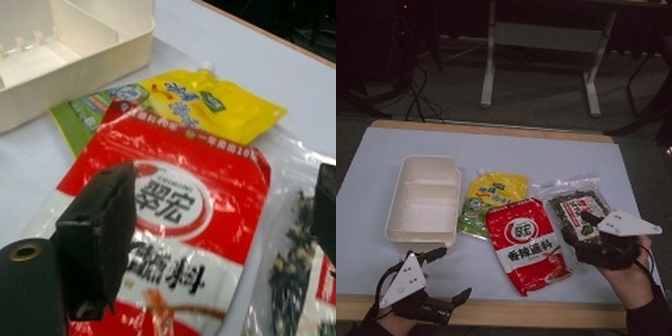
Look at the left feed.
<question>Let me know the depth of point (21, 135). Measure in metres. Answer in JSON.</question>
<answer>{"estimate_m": 0.333}</answer>
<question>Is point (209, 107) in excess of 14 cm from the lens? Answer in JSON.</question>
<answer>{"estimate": true}</answer>
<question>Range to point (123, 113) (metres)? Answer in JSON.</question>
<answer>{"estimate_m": 0.309}</answer>
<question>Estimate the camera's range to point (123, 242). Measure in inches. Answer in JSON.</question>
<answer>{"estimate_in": 3.5}</answer>
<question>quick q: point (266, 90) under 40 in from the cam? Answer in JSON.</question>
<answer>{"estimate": true}</answer>
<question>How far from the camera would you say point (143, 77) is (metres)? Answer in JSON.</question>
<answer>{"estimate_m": 0.411}</answer>
